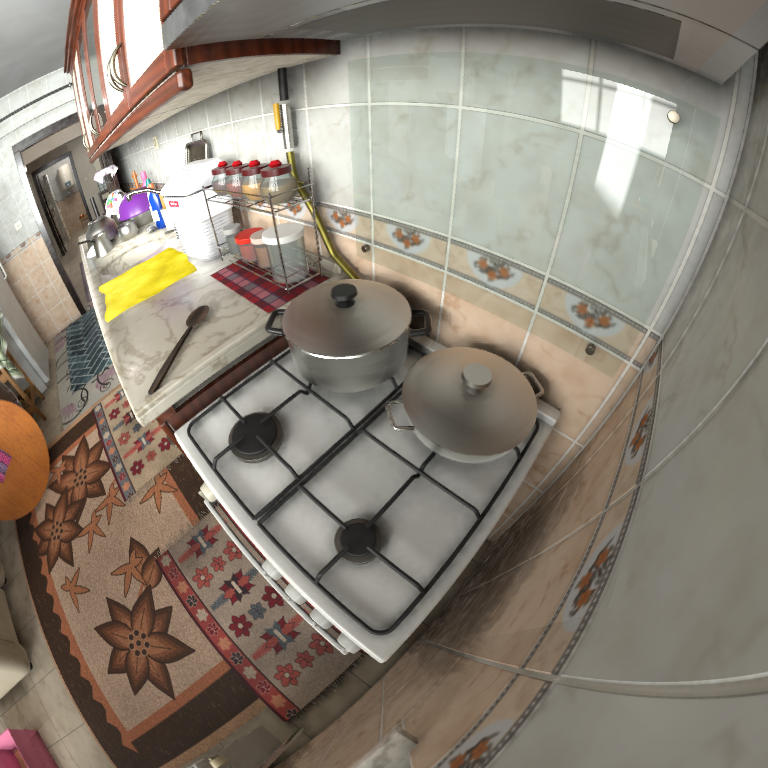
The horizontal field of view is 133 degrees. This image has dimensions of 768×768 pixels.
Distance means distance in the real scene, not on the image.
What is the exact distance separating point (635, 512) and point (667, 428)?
0.308ft

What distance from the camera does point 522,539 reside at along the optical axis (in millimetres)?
675

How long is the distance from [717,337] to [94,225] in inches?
96.00

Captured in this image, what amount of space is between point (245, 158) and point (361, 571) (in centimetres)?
114.3

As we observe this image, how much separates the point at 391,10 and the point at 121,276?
1289 mm

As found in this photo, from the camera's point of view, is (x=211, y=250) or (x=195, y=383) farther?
(x=211, y=250)

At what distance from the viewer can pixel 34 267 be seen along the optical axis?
5.980 ft

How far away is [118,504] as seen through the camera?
1.272 m

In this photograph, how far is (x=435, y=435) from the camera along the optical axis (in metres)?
0.499

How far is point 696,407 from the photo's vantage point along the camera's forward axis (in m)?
0.196

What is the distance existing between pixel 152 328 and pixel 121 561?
1.242m

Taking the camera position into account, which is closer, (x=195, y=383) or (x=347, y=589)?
(x=347, y=589)

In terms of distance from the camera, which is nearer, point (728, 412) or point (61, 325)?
point (728, 412)

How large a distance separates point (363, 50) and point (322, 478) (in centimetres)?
81.3

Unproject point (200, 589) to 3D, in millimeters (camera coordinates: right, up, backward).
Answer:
(-772, -864, -1058)

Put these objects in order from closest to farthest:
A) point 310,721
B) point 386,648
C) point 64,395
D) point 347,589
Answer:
point 386,648
point 347,589
point 310,721
point 64,395

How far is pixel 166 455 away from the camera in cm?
148.8

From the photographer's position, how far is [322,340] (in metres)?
0.566

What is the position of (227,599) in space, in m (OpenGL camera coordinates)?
(-0.637, -0.877, -1.046)

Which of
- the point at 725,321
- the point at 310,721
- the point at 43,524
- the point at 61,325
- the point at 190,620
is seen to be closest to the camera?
the point at 725,321

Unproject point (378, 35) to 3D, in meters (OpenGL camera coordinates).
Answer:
(-0.010, 0.629, -0.360)

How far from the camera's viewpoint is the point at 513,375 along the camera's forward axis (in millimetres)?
568

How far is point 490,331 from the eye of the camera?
2.149ft
